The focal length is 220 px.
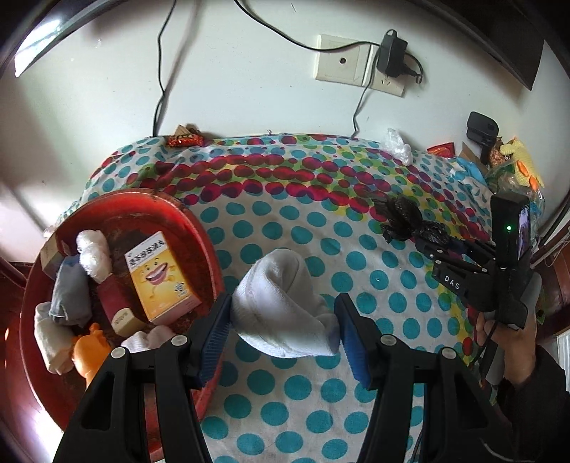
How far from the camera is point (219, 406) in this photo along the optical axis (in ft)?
0.496

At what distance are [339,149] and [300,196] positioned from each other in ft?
0.494

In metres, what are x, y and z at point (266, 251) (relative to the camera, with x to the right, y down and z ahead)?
(-0.019, 0.010, 0.241)

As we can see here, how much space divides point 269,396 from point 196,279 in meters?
0.138

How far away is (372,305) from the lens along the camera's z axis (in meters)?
0.214

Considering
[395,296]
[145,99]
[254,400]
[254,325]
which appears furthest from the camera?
[145,99]

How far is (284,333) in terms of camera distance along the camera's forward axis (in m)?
0.089

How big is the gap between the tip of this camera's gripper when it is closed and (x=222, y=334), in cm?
4.9

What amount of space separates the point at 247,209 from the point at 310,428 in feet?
0.828

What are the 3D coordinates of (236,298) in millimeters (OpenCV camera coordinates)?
(-22, 27, 100)

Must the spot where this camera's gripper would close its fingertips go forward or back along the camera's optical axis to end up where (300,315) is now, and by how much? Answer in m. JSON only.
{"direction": "back", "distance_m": 0.040}

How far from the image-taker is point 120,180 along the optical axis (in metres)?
0.270

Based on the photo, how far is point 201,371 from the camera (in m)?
0.061

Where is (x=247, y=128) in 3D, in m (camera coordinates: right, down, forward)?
(-0.067, -0.211, 0.363)

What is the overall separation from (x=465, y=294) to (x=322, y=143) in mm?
334

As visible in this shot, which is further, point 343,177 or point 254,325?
point 343,177

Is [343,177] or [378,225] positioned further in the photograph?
[343,177]

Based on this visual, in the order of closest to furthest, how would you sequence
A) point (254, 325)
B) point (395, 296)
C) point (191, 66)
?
point (254, 325) → point (395, 296) → point (191, 66)

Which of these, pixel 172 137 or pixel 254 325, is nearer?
pixel 254 325

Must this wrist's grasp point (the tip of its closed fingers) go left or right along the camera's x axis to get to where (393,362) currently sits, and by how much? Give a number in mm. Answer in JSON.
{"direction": "right", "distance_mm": 37}

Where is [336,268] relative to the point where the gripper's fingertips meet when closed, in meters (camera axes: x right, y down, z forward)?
(0.058, -0.006, 0.106)

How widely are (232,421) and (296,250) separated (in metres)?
0.193

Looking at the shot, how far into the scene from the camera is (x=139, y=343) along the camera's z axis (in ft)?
0.438

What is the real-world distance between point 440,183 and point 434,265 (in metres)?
0.260

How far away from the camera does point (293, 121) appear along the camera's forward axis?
360 mm

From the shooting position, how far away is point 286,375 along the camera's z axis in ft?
0.567

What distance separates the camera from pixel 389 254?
251 millimetres
